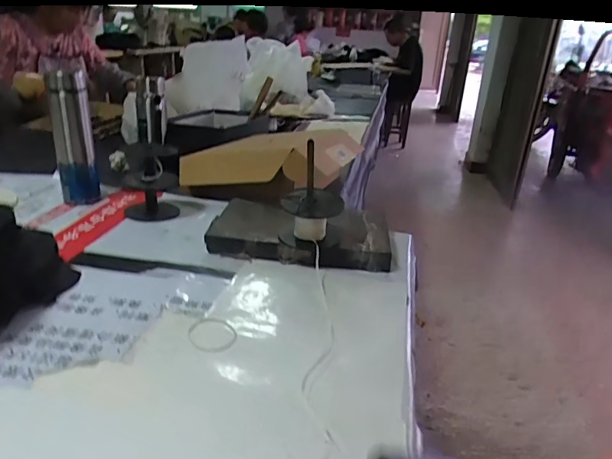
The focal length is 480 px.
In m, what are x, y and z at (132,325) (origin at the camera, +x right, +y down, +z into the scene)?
(-0.204, 0.113, 0.568)

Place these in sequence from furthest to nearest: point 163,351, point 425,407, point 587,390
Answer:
point 587,390 → point 425,407 → point 163,351

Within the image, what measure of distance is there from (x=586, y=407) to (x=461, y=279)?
0.953 meters

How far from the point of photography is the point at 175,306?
24.32 inches

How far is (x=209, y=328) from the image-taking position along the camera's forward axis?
0.580m

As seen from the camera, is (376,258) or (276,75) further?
(276,75)

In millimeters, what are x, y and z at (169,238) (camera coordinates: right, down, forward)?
(-229, 15, 808)

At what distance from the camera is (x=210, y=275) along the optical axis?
70.6 cm

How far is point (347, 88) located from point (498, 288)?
4.499ft

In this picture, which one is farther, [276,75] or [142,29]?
[276,75]

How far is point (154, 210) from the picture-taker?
0.883 m

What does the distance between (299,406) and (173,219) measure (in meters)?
0.495

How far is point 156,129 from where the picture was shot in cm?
125.3

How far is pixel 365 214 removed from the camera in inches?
36.96

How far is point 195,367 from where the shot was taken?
513 mm

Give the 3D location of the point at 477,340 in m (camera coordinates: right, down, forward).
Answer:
(0.750, 0.486, 2.109)

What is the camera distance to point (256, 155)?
1053mm

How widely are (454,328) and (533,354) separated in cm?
33.4

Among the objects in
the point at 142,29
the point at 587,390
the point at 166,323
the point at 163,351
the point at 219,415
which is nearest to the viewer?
the point at 219,415

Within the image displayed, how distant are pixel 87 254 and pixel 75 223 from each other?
0.428 feet

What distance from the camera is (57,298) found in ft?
2.000

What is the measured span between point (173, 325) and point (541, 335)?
6.654ft

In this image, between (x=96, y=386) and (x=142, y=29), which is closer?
(x=96, y=386)
